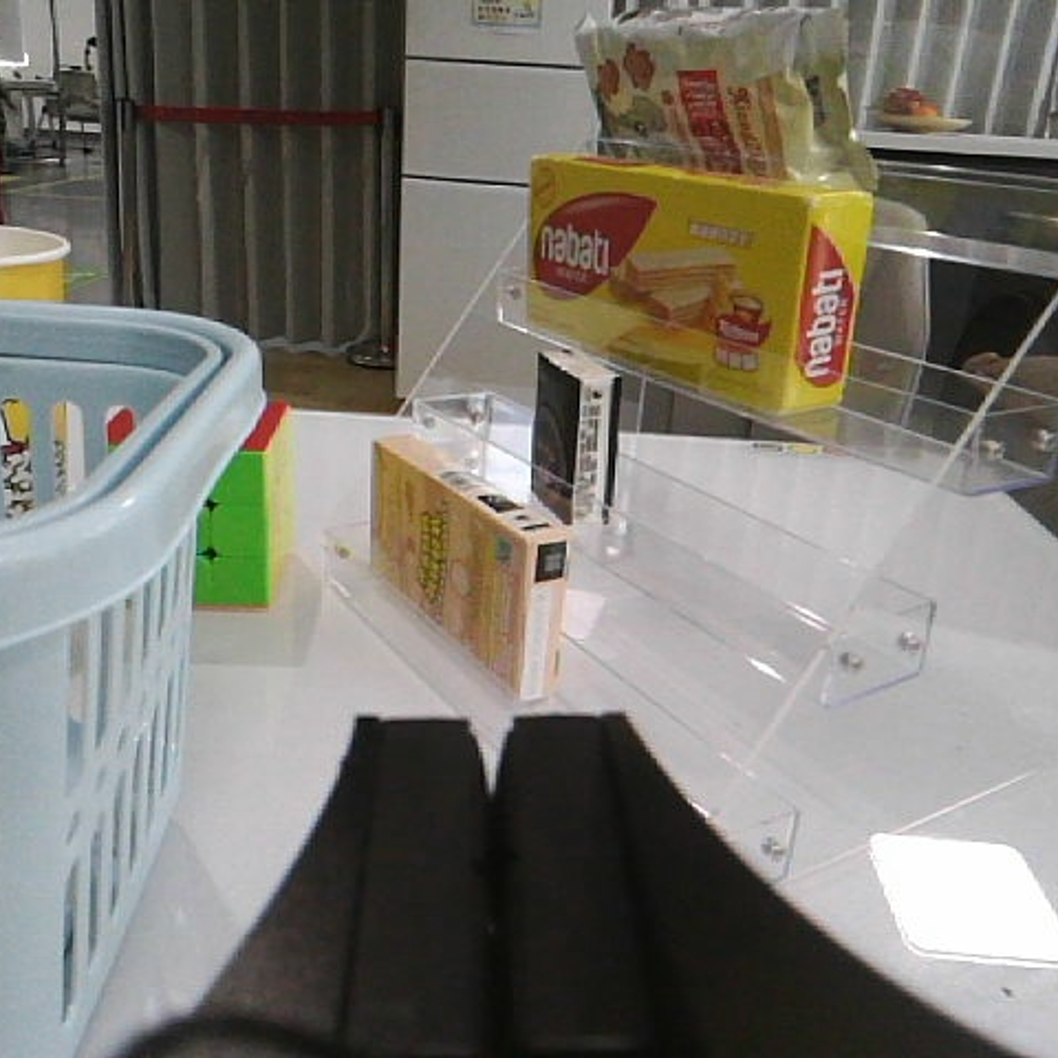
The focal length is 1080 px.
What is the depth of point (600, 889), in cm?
8.7
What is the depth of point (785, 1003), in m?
0.071
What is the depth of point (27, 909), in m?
0.256
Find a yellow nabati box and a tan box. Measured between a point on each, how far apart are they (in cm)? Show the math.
Yellow nabati box: at (715, 281), depth ≈ 47.4 cm
Tan box: at (474, 556), depth ≈ 50.7 cm
Offset across the image ≈ 16.1 cm
Depth offset = 50.7 - 47.4 = 3.3 cm
Distance = sqrt(offset across the image^2 + depth offset^2) = sqrt(16.1^2 + 3.3^2) = 16.4 cm
